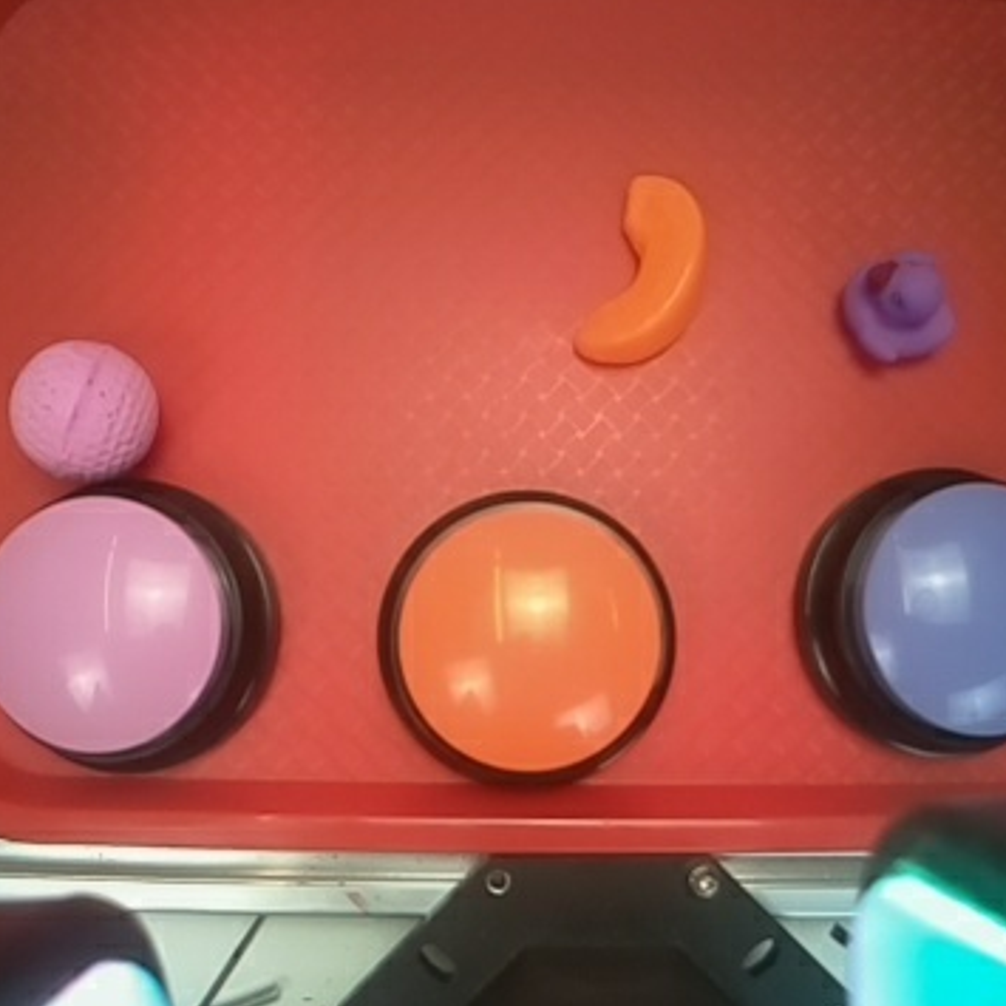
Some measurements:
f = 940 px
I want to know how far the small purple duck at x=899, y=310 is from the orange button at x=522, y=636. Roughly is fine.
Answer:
149 mm.
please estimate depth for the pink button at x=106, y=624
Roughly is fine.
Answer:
247 mm.
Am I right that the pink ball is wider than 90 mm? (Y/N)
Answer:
N.
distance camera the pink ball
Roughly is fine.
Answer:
249 mm.
